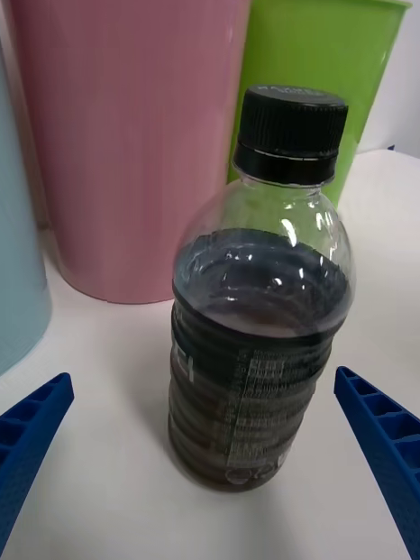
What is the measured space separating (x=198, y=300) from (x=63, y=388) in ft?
0.253

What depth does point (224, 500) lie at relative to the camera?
0.588 feet

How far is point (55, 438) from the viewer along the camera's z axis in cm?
20.0

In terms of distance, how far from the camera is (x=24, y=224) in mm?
215

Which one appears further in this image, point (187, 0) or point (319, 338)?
point (187, 0)

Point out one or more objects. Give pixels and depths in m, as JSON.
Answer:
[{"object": "bottle", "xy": [257, 297], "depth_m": 0.112}]

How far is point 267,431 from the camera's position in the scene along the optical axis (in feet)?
0.479

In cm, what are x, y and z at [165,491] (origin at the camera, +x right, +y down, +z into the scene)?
(-2.3, 10.9, 18.1)

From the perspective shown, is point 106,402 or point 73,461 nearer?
point 73,461

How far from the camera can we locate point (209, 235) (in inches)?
4.83

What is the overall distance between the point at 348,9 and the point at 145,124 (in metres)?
0.176

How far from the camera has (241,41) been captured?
0.229 metres

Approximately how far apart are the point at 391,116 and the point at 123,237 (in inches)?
27.45

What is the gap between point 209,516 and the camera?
17.2 centimetres

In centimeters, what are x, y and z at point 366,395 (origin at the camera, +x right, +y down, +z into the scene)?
(5.8, 4.3, 13.2)

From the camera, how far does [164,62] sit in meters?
0.196

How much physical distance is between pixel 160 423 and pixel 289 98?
0.613ft

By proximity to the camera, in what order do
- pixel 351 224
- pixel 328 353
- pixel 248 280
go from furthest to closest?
pixel 351 224 > pixel 328 353 > pixel 248 280
